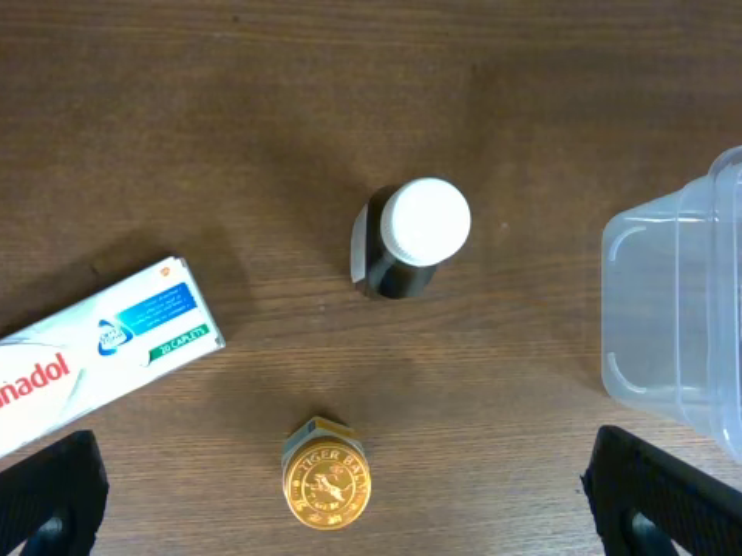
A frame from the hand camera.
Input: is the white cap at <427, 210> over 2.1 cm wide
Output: Yes.
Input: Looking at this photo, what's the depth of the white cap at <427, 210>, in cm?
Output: 17.8 cm.
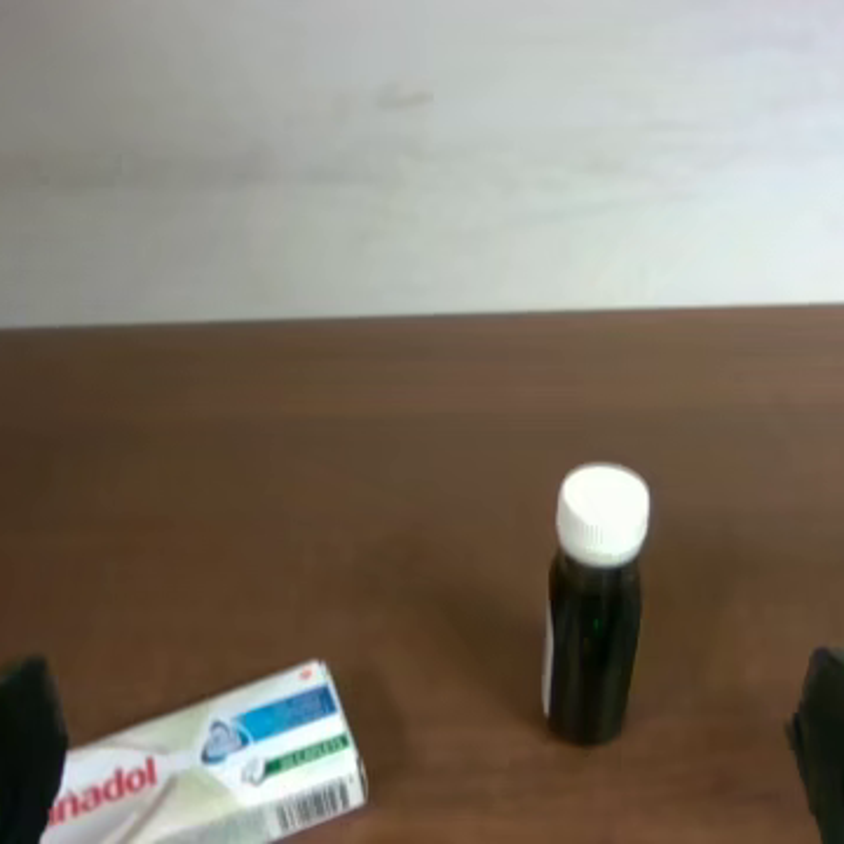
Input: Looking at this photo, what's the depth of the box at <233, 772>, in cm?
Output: 26.5 cm.
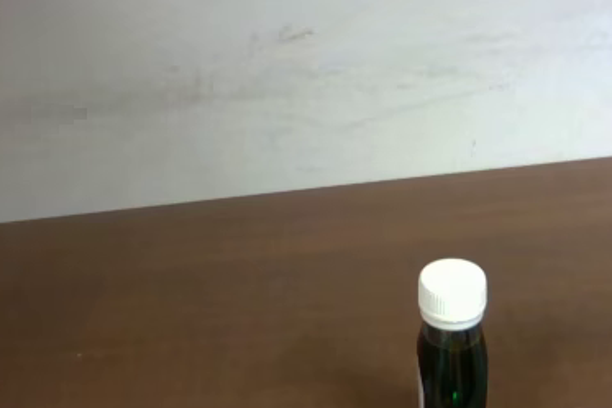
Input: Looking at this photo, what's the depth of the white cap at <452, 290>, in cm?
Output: 23.4 cm.
